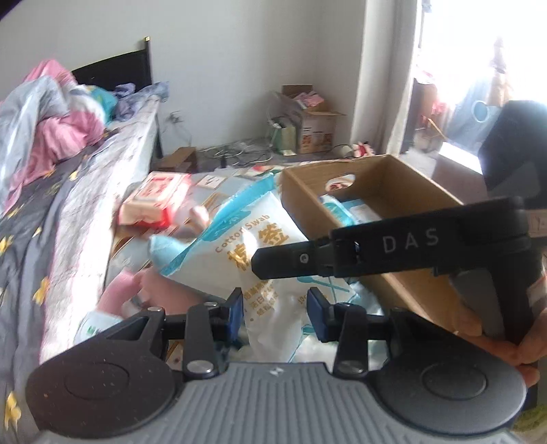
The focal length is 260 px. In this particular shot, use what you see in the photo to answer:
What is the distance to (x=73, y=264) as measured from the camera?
12.90 inches

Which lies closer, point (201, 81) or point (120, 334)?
point (120, 334)

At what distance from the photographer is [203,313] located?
0.304ft

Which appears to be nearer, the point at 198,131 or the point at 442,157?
the point at 442,157

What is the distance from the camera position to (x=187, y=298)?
308mm

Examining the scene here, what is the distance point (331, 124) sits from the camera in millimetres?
1840

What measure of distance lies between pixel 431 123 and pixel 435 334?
2.936 metres

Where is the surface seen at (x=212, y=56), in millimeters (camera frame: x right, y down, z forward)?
(-480, -1328, 1543)

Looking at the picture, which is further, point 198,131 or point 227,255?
point 198,131

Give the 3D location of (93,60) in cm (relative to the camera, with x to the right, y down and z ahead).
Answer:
(-136.4, -128.6, 118.7)

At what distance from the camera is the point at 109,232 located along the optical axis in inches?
17.59

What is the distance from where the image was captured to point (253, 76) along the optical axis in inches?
68.95

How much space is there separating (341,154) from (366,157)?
4.092 ft

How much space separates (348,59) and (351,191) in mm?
1483

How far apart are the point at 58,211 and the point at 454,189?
5.663ft

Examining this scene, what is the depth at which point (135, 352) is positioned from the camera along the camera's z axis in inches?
2.39

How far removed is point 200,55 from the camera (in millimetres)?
1507
